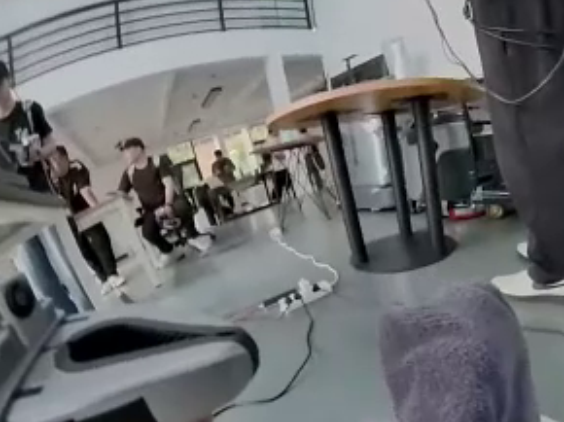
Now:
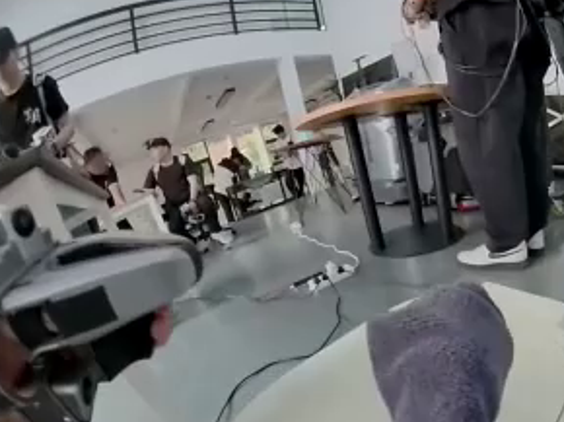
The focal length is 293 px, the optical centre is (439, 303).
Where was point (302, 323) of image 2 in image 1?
[271, 352]
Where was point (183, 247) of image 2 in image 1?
moved
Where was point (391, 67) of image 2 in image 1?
[382, 66]
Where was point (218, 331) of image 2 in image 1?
hidden
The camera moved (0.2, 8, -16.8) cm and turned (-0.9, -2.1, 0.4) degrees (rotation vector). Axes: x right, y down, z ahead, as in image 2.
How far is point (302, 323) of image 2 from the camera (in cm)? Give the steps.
Same point in image 1: (271, 352)
Lens distortion: too large to triangulate
Depth ≈ 109.1 cm
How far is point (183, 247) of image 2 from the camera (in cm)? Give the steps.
Same point in image 1: it moved, so can't triangulate
Depth ≈ 11.8 cm
